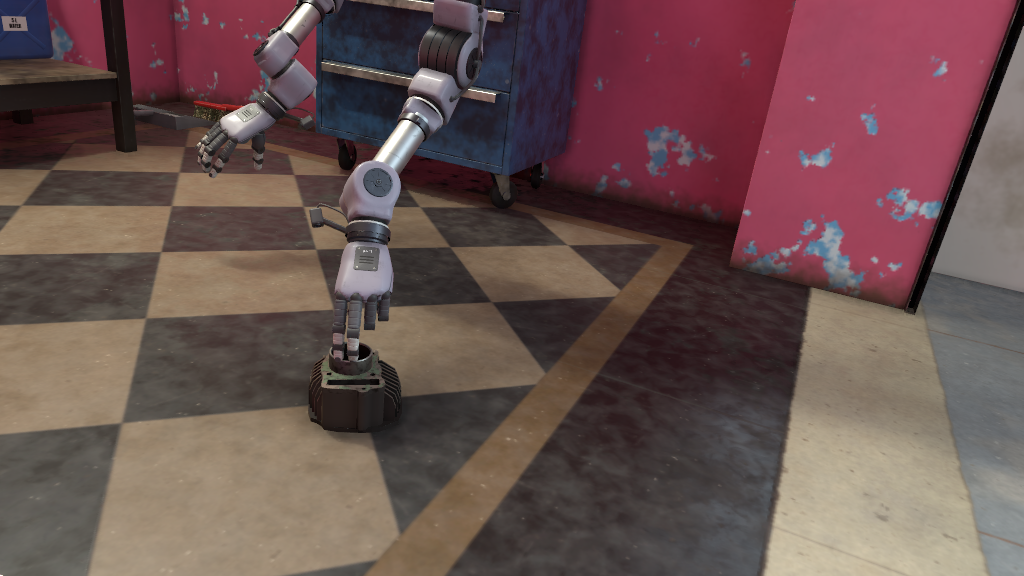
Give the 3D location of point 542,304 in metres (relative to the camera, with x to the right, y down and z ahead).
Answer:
(0.066, 0.035, 1.504)

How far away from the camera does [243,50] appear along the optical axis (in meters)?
2.818

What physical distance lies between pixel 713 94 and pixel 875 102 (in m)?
0.587

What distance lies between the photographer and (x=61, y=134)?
2.329 m

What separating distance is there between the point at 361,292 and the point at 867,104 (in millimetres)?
1288

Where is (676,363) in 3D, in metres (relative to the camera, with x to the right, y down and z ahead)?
(0.311, 0.143, 1.323)

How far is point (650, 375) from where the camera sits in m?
1.269

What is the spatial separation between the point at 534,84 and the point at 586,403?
44.59 inches

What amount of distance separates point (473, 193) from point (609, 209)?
440 millimetres

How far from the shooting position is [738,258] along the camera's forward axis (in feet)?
6.065

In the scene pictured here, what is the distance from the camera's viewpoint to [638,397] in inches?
46.96

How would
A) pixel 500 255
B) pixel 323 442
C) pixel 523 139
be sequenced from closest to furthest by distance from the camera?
pixel 323 442
pixel 500 255
pixel 523 139

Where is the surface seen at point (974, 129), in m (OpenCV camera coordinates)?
(1.032, -0.354, 1.561)

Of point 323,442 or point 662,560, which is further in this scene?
point 323,442

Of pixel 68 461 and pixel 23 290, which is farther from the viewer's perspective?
pixel 23 290

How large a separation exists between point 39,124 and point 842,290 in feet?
8.573

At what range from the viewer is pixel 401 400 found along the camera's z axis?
1089mm

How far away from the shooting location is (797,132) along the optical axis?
169.4 centimetres

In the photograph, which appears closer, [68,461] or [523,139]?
[68,461]

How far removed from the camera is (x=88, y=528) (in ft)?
2.594

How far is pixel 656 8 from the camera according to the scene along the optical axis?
2.116 m

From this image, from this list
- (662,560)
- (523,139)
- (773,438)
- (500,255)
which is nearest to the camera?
(662,560)

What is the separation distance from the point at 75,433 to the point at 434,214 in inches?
46.78
